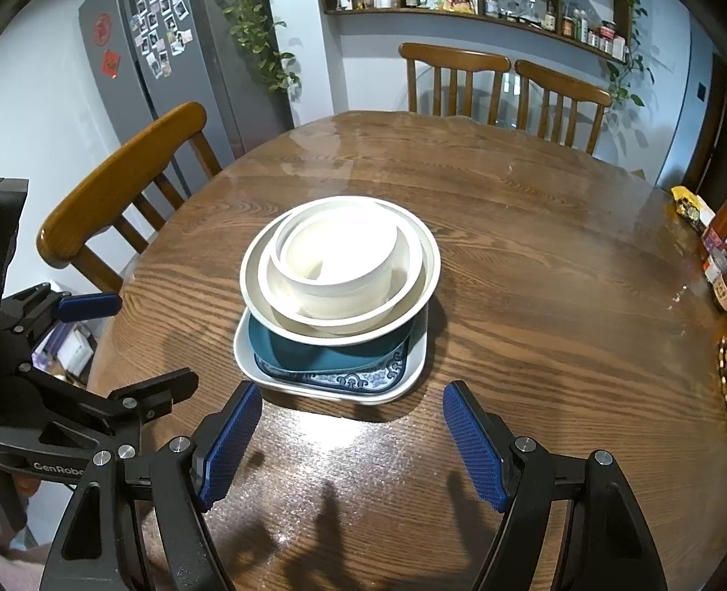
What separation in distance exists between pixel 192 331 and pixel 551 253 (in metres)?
0.39

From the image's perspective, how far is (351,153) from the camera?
1.456 feet

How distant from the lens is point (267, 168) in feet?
1.44

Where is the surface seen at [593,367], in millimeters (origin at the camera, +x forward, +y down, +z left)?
(203, 62, -208)

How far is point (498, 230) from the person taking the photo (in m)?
0.31

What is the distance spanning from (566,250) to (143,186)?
0.66 m

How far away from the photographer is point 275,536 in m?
0.14

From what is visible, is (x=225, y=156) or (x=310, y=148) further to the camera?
(x=225, y=156)

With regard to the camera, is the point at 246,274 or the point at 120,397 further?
the point at 246,274

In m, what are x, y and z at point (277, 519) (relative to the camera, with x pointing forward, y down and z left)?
(0.152, 0.151, 0.057)

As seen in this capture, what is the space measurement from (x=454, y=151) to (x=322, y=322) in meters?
0.41

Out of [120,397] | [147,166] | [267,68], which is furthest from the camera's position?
[267,68]

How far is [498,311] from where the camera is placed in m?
0.25

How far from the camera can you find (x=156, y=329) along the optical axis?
0.837 ft

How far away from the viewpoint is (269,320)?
175mm

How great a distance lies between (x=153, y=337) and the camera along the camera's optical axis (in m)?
0.25

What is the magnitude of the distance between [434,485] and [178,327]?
10.53 inches

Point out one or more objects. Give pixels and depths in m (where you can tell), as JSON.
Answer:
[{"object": "blue patterned plate", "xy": [357, 377], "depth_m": 0.208}, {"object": "white square plate", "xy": [417, 361], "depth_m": 0.199}, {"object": "round wooden table", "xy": [524, 245], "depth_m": 0.297}, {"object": "grey fridge", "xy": [174, 58]}, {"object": "teal bowl", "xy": [308, 351]}]
